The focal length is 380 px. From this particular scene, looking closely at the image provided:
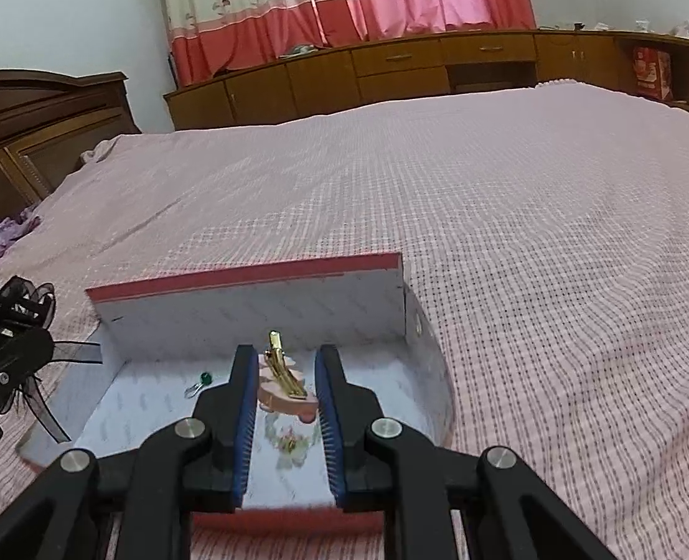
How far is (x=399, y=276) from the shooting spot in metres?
0.28

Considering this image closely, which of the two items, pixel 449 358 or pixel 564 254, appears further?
pixel 564 254

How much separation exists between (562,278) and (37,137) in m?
1.51

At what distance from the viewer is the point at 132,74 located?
5.473 feet

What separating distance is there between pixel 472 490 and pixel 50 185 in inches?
54.72

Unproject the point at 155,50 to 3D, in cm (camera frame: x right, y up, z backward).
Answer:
(-113.8, 144.4, -185.4)

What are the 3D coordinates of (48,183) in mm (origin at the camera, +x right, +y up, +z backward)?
(-974, 316, -960)

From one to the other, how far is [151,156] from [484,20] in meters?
2.16

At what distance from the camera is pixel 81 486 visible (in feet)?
0.17

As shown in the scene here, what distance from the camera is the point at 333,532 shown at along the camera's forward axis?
0.17 m

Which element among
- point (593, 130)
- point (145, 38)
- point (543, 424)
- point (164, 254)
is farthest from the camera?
point (145, 38)

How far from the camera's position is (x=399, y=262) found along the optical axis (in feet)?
0.89

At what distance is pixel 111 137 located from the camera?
4.482 ft

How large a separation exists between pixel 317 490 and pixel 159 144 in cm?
121.9

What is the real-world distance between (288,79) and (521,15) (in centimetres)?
153.2

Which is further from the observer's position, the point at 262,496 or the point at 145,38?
the point at 145,38

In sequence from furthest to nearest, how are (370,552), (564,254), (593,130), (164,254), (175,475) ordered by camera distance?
(593,130), (164,254), (564,254), (370,552), (175,475)

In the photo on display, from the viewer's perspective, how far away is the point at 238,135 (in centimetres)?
108.7

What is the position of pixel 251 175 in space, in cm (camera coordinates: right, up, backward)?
(-18.7, 21.4, -74.2)

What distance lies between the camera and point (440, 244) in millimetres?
399

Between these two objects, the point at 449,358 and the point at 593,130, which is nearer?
the point at 449,358

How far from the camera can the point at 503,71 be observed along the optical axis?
1.80 meters

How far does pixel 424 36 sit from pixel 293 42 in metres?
0.80
